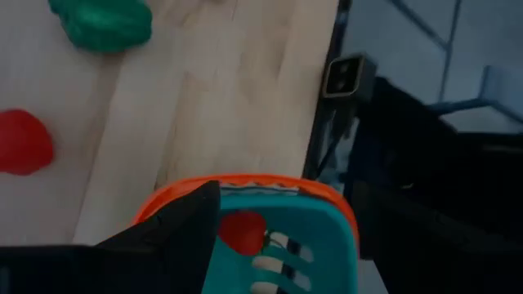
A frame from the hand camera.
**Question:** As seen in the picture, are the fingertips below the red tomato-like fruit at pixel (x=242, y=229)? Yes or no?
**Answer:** No

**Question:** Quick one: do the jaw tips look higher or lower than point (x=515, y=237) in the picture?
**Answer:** Higher

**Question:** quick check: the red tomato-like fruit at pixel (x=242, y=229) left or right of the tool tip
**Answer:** Left

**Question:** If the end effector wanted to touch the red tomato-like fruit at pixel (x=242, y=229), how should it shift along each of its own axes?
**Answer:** 29 millimeters left, then 91 millimeters down, then 100 millimeters forward

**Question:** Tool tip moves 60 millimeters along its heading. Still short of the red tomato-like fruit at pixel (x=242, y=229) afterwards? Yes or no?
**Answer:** Yes

